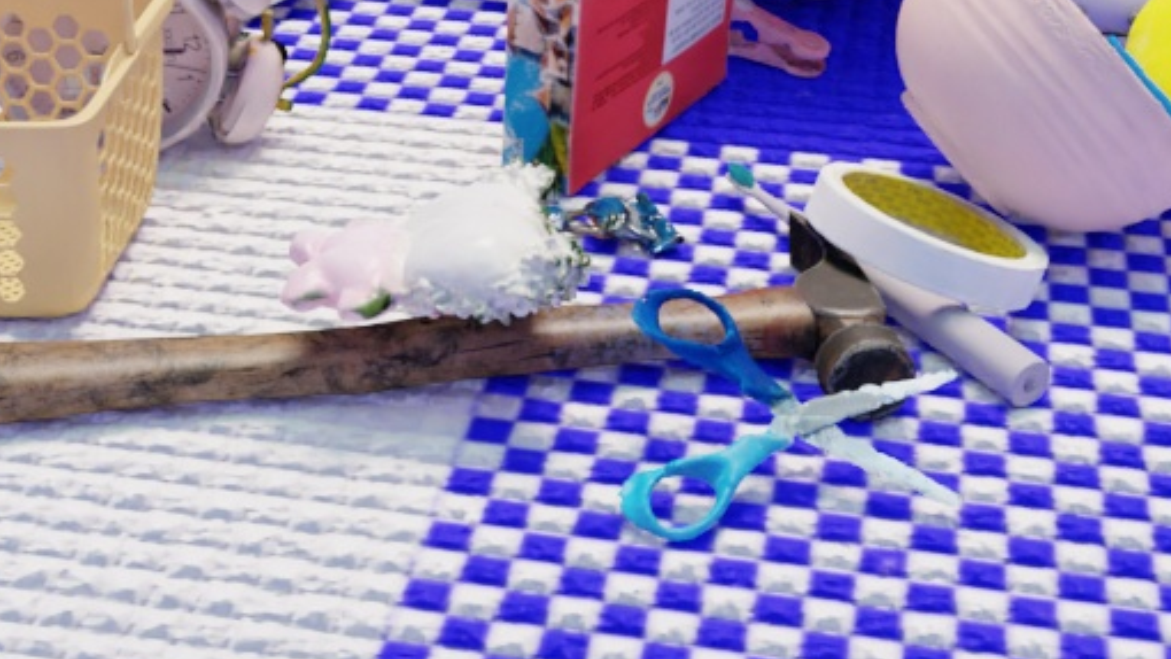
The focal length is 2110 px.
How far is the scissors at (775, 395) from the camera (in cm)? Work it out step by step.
Opposite edges: (621, 500), (959, 500)
Actual size across the view ~ 11.5 cm
Size in the image = 959 - 621 = 338 px
Depth = focal length * actual size / size in the image = 2110 * 11.5 / 338 = 71.8 cm
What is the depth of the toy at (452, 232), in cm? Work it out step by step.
Opposite edges: (289, 307), (554, 222)
Actual size across the view ~ 10.0 cm
Size in the image = sqrt((554 - 289)**2 + (307 - 222)**2) = 278 px
Depth = focal length * actual size / size in the image = 2110 * 10.0 / 278 = 75.9 cm
